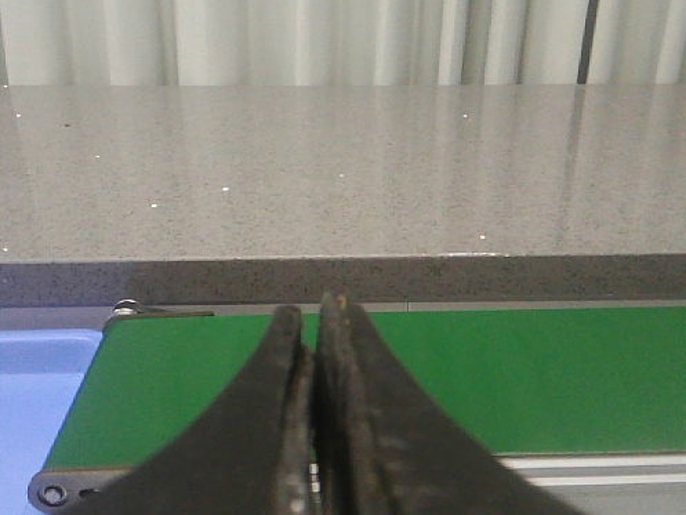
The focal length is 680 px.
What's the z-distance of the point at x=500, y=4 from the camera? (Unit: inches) 43.2 inches
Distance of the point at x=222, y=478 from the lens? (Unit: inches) 2.7 inches
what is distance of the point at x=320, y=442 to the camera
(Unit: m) 0.111 metres
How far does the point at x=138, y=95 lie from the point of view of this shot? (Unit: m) 1.049 metres
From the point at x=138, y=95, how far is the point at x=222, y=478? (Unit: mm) 1067 millimetres
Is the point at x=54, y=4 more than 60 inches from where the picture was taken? no
